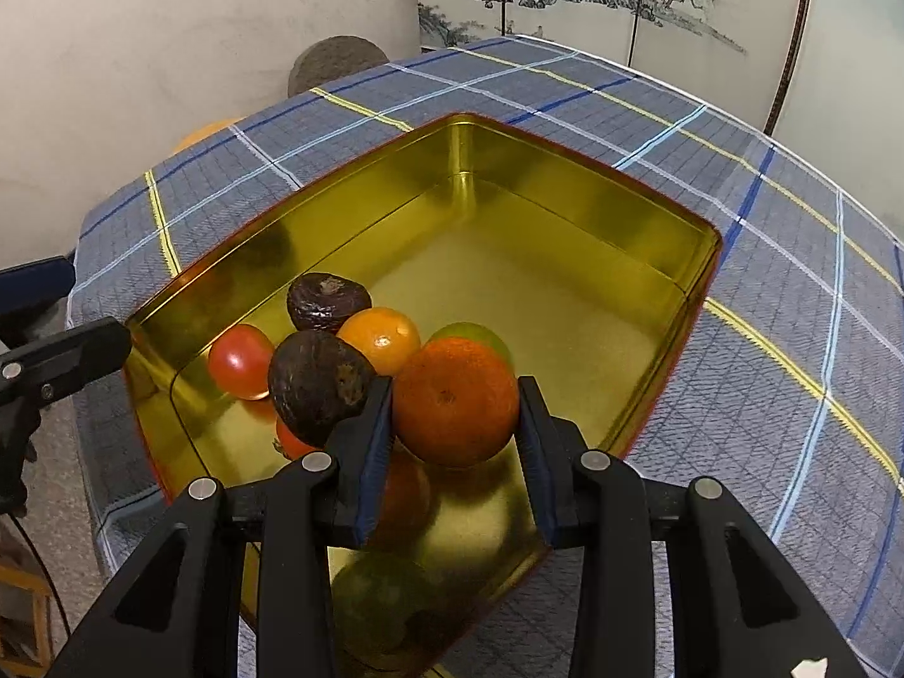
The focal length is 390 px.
The red tomato seen at (239,358) doesn't move. Which way, right or left, does the orange seen at (454,392) need to travel in the image to reach it? -> Left.
Can you confirm whether the orange seen at (454,392) is wider than 2 cm? Reply YES or NO. -> YES.
The red tomato seen at (239,358) stays put while the orange seen at (454,392) is moved to it. Is that move closer to the camera or farther from the camera? -> Farther.
